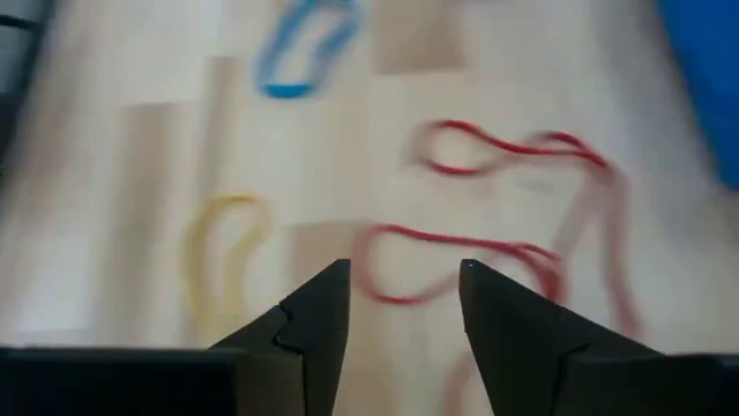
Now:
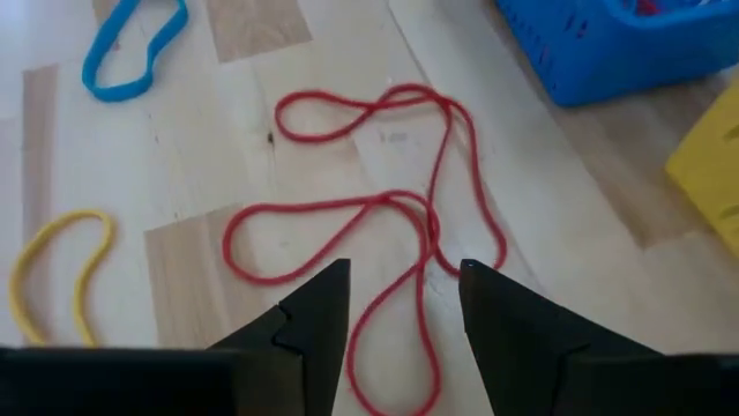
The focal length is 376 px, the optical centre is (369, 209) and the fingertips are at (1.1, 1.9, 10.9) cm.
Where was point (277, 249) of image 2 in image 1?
[402, 271]
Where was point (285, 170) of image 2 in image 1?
[421, 197]
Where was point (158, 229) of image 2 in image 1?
[302, 226]
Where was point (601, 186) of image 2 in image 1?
out of view
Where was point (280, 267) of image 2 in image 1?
[400, 289]
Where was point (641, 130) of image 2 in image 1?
out of view
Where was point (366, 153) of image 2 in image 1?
[503, 197]
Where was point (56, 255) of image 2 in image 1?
[216, 232]
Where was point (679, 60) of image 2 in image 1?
out of view
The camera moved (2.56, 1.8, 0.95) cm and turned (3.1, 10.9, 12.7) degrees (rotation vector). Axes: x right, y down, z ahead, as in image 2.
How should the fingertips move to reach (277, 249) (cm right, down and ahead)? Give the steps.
Same point in image 1: (402, 271)
Lens distortion: small
Corrected for the turn = (402, 271) rotated by (-3.1, -10.9, -12.7) degrees = (346, 291)
Parallax in x = 346 − 277 = 69 px
Pixels from centre = 346 − 369 = -23 px
Depth = (focal length × move right − pixels from centre × move ahead) / parallax = (376 × 2.56 − (-23) × 0.95) / 69 = (962.56 − (-21.85)) / 69 = 984.41 / 69 = 14.3 cm
Right of the camera = (x − centre x) × depth / focal length = (277 − 369) × 14.3 / 376 = -3.5 cm
Down from the camera = (y − centre y) × depth / focal length = (249 − 209) × 14.3 / 376 = 1.5 cm
Offset = (right, down, depth) − fingertips = (-3.5, 1.5, 14.3) − (1.1, 1.9, 10.9) = (-4.6, -0.4, 3.4) cm
Between the fingers? no
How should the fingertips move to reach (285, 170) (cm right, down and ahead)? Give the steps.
Same point in image 1: (421, 197)
Lens distortion: small
Corrected for the turn = (421, 197) rotated by (-3.1, -10.9, -12.7) degrees = (348, 214)
Parallax in x = 348 − 285 = 63 px
Pixels from centre = 348 − 369 = -21 px
Depth = (focal length × move right − pixels from centre × move ahead) / parallax = (376 × 2.56 − (-21) × 0.95) / 63 = (962.56 − (-19.95)) / 63 = 982.51 / 63 = 15.6 cm
Right of the camera = (x − centre x) × depth / focal length = (285 − 369) × 15.6 / 376 = -3.5 cm
Down from the camera = (y − centre y) × depth / focal length = (170 − 209) × 15.6 / 376 = -1.6 cm
Offset = (right, down, depth) − fingertips = (-3.5, -1.6, 15.6) − (1.1, 1.9, 10.9) = (-4.6, -3.5, 4.7) cm
Between the fingers? no
